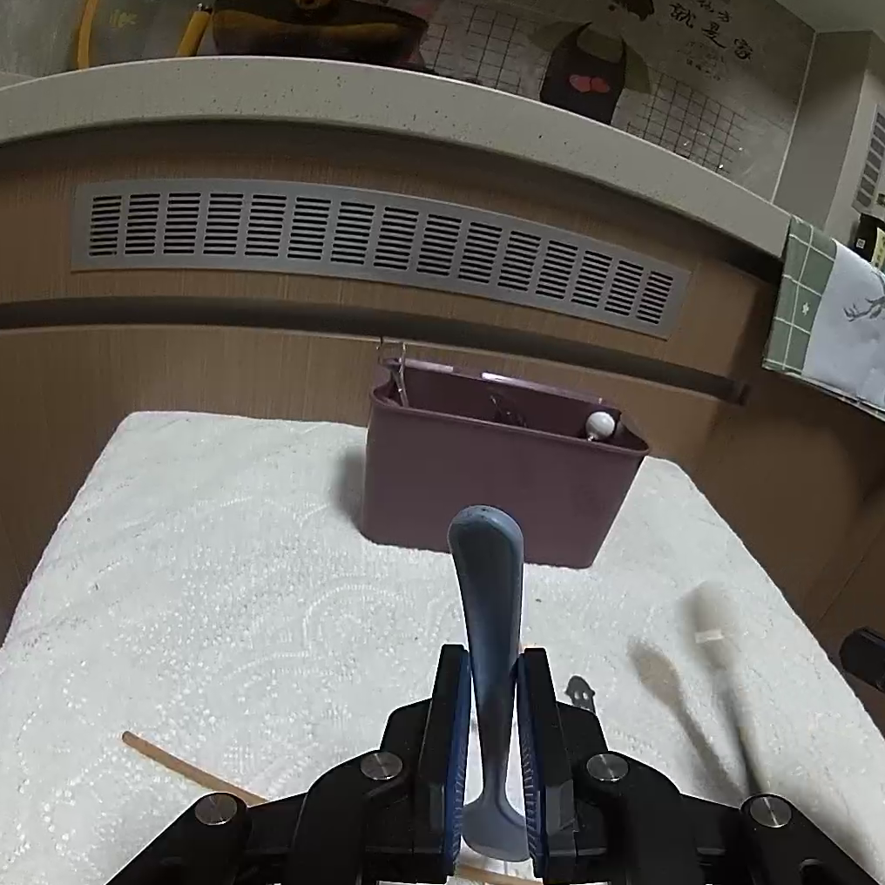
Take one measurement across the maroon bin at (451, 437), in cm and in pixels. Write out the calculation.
True span ≈ 17.8 cm
Opposite edges: (367, 447), (630, 484)
Span in pixels = sqrt((630 - 367)^2 + (484 - 447)^2) = 266 px
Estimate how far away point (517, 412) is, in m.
0.400
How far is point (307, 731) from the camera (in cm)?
23.9
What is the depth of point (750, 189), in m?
0.966
